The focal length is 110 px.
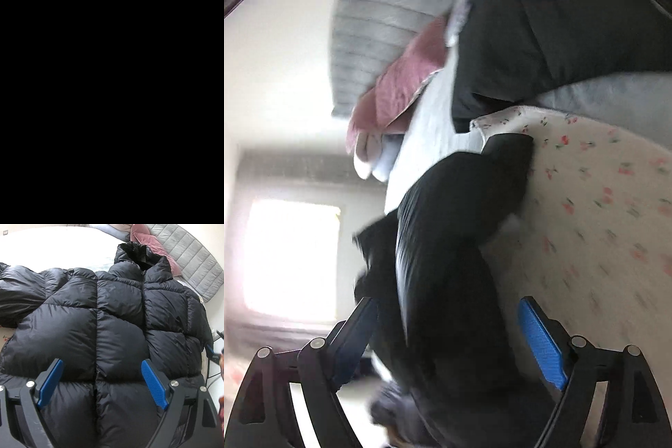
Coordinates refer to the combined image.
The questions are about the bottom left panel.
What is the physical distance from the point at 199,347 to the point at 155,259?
373 millimetres

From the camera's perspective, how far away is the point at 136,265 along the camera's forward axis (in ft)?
1.093

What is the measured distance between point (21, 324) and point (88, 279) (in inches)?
6.96

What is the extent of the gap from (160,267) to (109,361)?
0.379m

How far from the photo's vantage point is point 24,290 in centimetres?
15.5

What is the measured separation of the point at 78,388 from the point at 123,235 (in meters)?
1.466

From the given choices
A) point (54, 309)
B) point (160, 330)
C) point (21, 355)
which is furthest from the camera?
point (160, 330)

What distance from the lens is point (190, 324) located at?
0.275m

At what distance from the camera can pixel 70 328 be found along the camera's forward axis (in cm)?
16.1

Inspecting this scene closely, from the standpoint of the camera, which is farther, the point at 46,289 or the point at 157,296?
the point at 157,296

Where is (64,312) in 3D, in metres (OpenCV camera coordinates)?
(-0.076, -0.037, 0.171)

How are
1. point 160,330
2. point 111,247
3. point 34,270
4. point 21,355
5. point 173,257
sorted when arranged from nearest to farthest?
point 21,355 → point 160,330 → point 34,270 → point 111,247 → point 173,257

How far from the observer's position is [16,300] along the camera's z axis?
5.74 inches

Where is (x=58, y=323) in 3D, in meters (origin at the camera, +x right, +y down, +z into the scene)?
(-0.080, -0.018, 0.157)

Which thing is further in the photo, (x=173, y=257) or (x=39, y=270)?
(x=173, y=257)

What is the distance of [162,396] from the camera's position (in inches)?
2.65

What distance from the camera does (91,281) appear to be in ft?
0.796

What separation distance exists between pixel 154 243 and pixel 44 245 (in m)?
1.152

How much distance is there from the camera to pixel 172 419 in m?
0.044

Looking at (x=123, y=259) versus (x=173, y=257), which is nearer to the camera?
(x=123, y=259)

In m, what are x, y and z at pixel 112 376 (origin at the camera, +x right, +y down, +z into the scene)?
(0.002, 0.059, 0.164)

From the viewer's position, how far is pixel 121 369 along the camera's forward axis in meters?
0.170

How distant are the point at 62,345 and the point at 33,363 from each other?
0.049 metres
